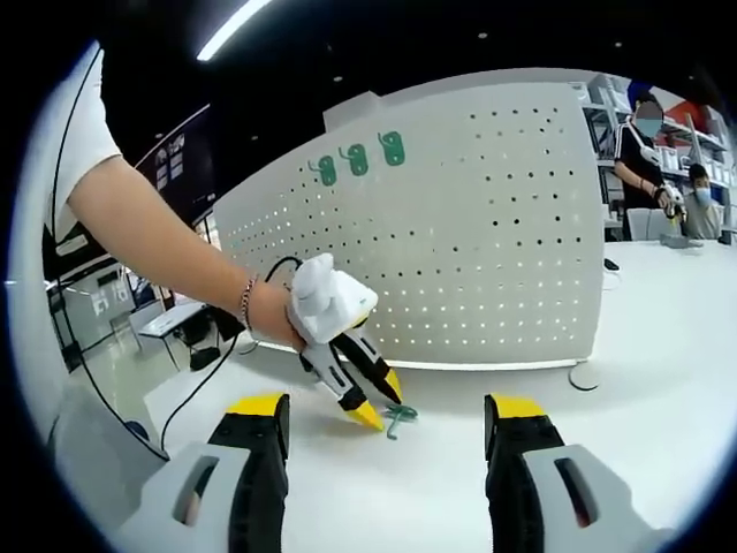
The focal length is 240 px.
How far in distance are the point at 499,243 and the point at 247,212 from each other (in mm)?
446

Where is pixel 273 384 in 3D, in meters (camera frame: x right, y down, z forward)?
(-0.198, 0.183, 0.382)

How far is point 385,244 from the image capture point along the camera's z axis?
32.0 cm

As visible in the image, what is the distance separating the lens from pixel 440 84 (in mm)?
2042

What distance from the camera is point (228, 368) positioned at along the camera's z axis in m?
0.46

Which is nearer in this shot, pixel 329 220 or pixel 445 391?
pixel 445 391

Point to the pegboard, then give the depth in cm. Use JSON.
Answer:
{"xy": [495, 254], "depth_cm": 26.4}

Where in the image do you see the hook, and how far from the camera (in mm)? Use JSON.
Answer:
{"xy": [400, 417], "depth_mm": 269}

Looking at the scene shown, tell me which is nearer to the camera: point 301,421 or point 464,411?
point 464,411

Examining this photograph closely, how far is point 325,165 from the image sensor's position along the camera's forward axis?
315 mm

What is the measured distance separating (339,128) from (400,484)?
43.2 cm

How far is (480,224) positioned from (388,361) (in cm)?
25.5

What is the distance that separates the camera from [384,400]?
309mm

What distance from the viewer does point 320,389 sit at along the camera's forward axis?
35.2 centimetres

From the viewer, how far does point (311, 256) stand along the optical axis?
1.250 ft

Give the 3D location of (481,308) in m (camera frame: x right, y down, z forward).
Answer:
(0.127, 0.032, 0.294)

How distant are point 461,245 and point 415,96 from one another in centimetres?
289.0

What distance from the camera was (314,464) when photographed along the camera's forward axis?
21.1 cm

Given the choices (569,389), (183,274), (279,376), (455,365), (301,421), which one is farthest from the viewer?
(279,376)
